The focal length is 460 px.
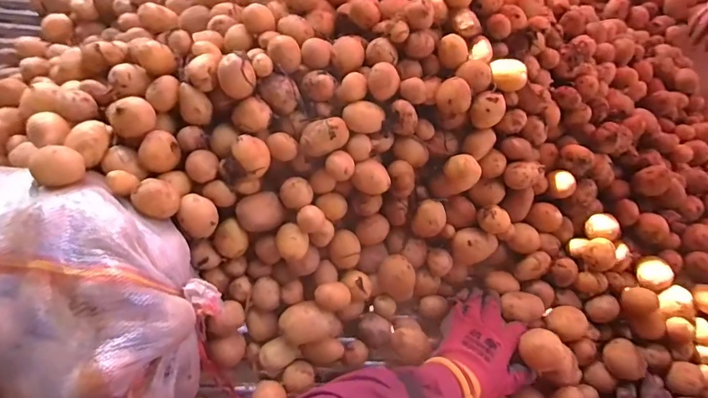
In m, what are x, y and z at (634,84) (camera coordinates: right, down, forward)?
(0.486, -0.198, 0.797)

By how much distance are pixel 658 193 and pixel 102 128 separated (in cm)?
76.3

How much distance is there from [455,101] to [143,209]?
0.39 meters

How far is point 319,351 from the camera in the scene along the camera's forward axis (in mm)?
604

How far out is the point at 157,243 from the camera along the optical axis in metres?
0.50

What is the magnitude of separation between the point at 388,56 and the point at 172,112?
287 millimetres

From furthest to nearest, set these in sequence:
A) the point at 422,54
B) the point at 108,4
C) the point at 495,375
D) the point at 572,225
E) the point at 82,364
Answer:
the point at 108,4 → the point at 572,225 → the point at 422,54 → the point at 495,375 → the point at 82,364

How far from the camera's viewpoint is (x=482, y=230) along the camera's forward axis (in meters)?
0.63

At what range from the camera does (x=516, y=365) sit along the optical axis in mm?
572

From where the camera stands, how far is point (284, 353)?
0.60m

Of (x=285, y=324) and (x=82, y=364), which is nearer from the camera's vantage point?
(x=82, y=364)

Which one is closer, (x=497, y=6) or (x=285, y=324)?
(x=285, y=324)

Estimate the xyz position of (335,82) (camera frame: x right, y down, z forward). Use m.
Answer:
(-0.024, -0.146, 0.579)

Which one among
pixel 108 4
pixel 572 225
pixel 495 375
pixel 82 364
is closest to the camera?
pixel 82 364

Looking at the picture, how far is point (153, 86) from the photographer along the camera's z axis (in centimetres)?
55.9

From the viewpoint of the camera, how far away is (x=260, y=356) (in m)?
0.59

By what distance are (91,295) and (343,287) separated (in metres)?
0.28

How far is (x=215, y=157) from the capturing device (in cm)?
56.8

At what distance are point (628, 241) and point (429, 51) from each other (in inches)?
16.32

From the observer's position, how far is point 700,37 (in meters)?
0.83

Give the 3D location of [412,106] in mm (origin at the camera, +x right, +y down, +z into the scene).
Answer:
(75, -118, 585)

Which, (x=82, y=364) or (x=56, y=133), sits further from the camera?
(x=56, y=133)

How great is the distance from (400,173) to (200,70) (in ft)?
0.91
